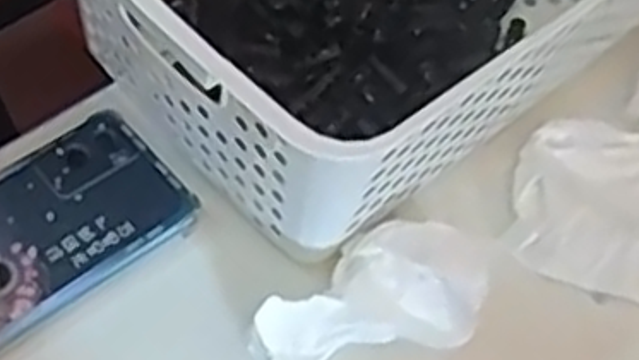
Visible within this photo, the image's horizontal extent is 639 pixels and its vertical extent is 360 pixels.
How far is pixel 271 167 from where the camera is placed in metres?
0.448

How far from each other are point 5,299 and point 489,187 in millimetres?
237

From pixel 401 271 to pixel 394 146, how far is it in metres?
0.072

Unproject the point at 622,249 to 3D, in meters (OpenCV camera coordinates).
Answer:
(0.137, 0.031, 0.519)

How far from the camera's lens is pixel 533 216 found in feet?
1.727

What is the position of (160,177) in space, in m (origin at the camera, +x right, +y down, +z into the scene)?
(-0.075, -0.001, 0.505)

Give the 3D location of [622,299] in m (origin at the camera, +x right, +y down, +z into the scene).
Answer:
(0.137, 0.054, 0.517)

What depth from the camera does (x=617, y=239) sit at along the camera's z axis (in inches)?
20.45

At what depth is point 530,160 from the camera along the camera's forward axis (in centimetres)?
54.9

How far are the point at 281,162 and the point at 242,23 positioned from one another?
0.135 meters

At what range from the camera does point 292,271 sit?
1.617ft

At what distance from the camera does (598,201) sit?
53.2 centimetres

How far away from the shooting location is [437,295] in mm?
478

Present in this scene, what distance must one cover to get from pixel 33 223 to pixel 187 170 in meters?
0.077

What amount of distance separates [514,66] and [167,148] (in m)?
0.169

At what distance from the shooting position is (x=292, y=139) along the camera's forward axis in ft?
1.379

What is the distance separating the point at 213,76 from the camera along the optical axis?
1.380ft
